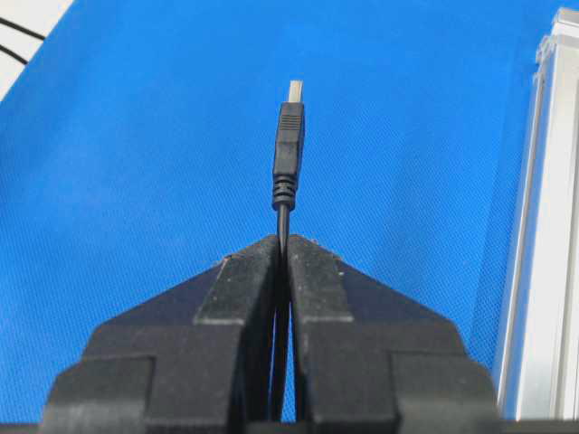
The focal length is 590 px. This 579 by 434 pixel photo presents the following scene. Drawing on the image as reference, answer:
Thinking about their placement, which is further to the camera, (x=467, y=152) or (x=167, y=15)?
(x=167, y=15)

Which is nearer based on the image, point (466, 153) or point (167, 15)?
point (466, 153)

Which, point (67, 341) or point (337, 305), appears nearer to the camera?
point (337, 305)

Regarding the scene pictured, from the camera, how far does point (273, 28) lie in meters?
0.294

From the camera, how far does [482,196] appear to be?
24.7 cm

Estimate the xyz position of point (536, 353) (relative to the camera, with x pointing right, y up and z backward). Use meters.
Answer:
(0.079, -0.040, -0.185)

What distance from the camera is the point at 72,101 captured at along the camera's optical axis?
0.270 meters

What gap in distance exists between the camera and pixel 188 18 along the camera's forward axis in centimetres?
29.7

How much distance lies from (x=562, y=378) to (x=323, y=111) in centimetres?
14.8

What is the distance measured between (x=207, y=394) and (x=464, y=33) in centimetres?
26.4

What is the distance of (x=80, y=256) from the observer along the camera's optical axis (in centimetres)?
23.3

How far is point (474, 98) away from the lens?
27.1 cm

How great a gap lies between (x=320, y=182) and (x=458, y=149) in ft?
0.206

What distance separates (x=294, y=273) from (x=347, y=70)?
7.28 inches

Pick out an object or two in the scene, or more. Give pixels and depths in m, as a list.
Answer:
- small plug (288, 146): 0.147 m

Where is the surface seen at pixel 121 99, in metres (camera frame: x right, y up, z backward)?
(-0.076, 0.058, -0.271)

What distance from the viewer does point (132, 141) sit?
26.0 centimetres

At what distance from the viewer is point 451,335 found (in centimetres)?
8.7
